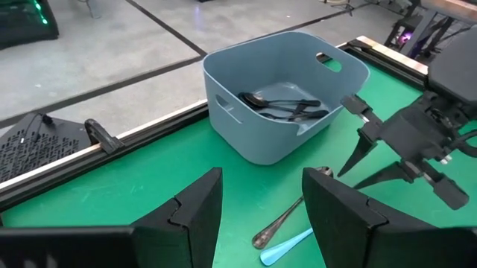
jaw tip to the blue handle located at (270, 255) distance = 224 mm
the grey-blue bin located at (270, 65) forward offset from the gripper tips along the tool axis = 420 mm
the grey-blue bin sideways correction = 50 mm to the right
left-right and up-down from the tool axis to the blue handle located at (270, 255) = 26 mm to the right / 182 mm down
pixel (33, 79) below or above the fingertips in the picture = above
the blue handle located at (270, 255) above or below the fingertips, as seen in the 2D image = below
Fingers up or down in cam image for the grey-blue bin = up
